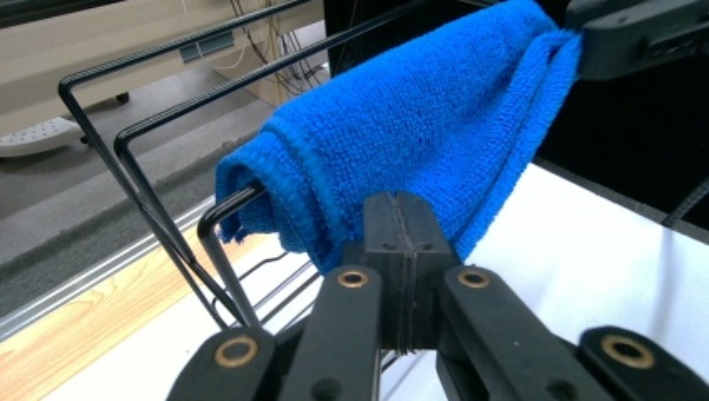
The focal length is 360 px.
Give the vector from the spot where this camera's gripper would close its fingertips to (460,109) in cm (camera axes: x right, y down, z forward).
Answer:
(2.9, -4.1, 2.0)

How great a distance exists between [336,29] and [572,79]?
1363 mm

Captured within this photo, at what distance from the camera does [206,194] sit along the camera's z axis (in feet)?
4.321

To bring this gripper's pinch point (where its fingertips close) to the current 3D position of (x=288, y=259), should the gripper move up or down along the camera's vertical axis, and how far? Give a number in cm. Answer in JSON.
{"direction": "down", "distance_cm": 5.7}

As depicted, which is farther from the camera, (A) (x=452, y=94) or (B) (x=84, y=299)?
(B) (x=84, y=299)

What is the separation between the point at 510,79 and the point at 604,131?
1194mm

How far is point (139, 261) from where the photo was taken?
16.37 inches

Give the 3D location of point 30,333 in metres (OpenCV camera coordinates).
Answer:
(-0.319, 0.131, 0.355)

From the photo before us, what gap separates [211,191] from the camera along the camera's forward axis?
1329 mm

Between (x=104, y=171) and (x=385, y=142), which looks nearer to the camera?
(x=385, y=142)

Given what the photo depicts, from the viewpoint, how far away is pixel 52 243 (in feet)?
3.798

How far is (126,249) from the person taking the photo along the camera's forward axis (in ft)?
3.750

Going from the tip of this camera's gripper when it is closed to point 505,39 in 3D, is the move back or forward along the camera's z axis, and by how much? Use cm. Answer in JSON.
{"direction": "forward", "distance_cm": 3.2}

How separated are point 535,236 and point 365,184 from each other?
37.6 centimetres

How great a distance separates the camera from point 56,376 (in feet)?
1.064

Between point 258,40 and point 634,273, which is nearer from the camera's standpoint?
point 634,273

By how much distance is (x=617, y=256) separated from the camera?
0.403m

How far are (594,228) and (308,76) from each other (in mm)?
1635

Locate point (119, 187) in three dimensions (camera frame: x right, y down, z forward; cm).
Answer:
(-86.7, -4.7, 132.8)

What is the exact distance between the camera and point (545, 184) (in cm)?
48.3

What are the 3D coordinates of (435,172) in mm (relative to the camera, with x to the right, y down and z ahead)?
(29, -10, 130)

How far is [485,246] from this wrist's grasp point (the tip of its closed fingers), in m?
0.334

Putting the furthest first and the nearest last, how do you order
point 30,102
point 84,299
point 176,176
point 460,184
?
point 176,176, point 30,102, point 84,299, point 460,184

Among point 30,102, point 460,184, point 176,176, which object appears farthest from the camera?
point 176,176

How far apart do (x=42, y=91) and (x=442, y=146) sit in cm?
132.4

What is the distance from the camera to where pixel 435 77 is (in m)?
0.128

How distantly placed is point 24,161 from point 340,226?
72.67 inches
